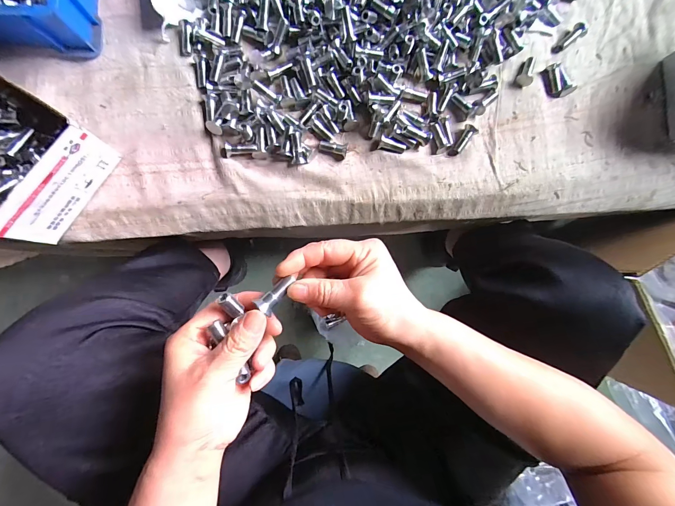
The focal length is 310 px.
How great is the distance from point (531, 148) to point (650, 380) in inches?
16.07

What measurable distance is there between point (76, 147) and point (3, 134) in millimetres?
97

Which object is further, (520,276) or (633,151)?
(633,151)

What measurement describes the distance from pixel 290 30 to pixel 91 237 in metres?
0.343

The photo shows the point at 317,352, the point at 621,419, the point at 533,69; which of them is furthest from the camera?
the point at 317,352

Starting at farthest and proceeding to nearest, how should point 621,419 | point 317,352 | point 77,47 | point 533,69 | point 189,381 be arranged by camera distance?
1. point 317,352
2. point 533,69
3. point 77,47
4. point 621,419
5. point 189,381

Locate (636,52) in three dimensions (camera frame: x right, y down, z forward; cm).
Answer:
(41.3, -27.7, 42.8)

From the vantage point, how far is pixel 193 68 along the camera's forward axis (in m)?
0.384

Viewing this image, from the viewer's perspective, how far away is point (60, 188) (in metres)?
0.317

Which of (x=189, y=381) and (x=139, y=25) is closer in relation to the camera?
(x=189, y=381)

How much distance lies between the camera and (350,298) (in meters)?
0.222

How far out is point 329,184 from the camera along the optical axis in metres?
0.382

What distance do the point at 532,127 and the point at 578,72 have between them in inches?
4.26

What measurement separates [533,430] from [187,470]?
253 mm

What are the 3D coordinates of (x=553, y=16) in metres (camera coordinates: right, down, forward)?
(0.294, -0.323, 0.422)

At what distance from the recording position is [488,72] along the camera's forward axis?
41.0 centimetres

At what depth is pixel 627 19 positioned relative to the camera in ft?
1.426

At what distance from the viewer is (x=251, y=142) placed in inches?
14.87

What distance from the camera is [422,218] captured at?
42.2 centimetres

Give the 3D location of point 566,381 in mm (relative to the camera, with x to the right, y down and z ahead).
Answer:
(186, 105, 251)

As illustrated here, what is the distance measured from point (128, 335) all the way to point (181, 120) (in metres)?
0.254

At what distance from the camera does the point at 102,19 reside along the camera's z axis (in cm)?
37.1

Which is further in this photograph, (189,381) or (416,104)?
(416,104)
